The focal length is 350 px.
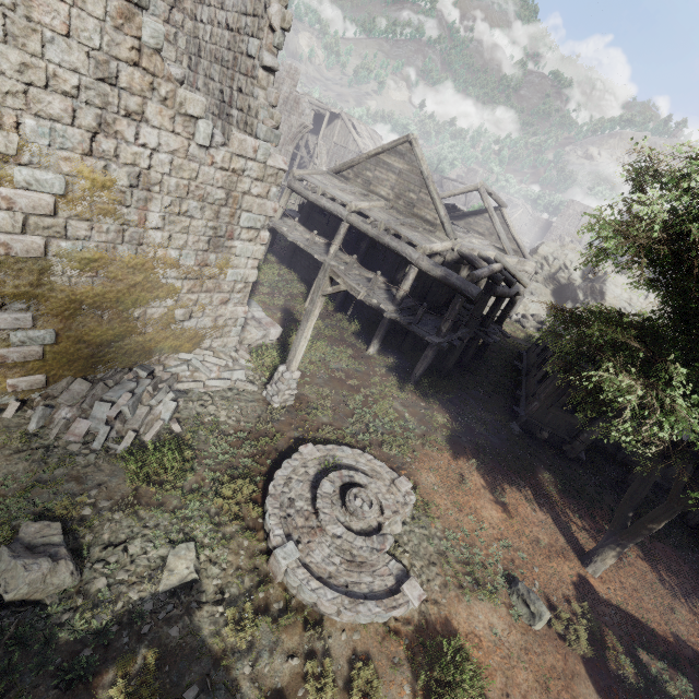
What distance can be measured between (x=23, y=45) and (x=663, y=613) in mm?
18067

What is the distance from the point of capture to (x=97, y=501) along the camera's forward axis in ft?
22.7

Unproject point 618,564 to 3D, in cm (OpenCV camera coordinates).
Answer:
(791, 631, 1027)

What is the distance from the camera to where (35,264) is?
688 centimetres

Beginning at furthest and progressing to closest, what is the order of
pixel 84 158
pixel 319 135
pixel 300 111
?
1. pixel 319 135
2. pixel 300 111
3. pixel 84 158

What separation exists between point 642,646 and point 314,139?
49.8 metres

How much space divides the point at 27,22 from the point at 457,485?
43.7ft

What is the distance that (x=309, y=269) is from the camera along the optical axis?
2055 centimetres

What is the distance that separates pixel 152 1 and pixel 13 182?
786 cm

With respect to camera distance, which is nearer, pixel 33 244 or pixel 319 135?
pixel 33 244

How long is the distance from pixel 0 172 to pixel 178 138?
3.05 metres

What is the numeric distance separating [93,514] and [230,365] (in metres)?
5.67

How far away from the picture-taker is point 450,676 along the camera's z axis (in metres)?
6.47

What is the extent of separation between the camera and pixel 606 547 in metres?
9.33

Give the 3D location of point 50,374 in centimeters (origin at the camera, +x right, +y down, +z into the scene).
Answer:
(-712, 59, 834)

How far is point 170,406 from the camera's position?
925cm

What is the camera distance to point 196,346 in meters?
10.9

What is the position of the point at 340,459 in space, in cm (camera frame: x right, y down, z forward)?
(-25, 300, 955)

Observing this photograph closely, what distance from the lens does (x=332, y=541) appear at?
7.52 metres

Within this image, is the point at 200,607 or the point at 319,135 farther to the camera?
the point at 319,135

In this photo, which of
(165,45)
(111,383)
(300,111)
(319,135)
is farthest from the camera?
(319,135)

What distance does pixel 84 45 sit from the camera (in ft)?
18.5

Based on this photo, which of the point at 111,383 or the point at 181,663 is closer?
the point at 181,663
